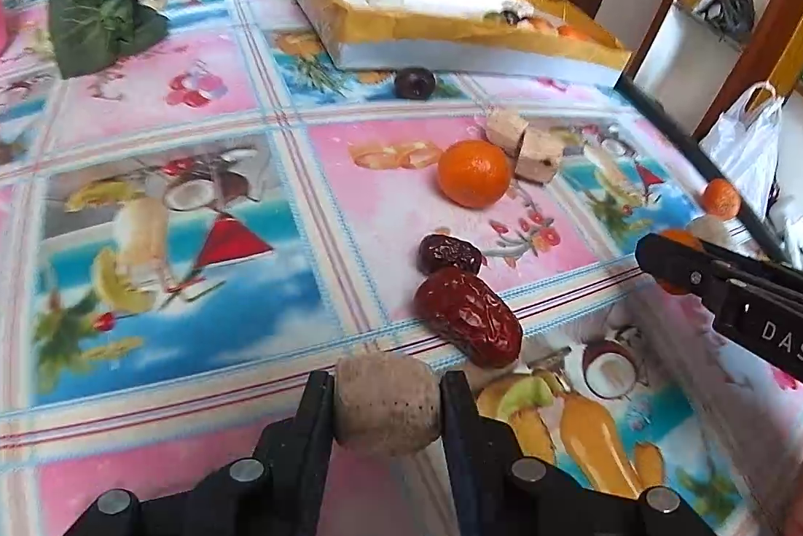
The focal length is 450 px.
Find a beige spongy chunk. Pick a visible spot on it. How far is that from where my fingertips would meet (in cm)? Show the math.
Where the fingertips would meet: at (387, 383), depth ≈ 13.1 cm
Beige spongy chunk: at (387, 407), depth ≈ 10.6 cm
Forward = object depth - fingertip depth = 10.6 - 13.1 = -2.5 cm
Right of the fingertips ≈ 0.0 cm
Down from the fingertips ≈ 0.0 cm
Distance = √(forward² + right² + down²) = √((-2.5)² + 0.0² + 0.0²) = 2.5 cm
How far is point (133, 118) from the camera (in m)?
0.22
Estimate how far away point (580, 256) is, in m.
0.22
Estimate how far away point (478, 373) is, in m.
0.17
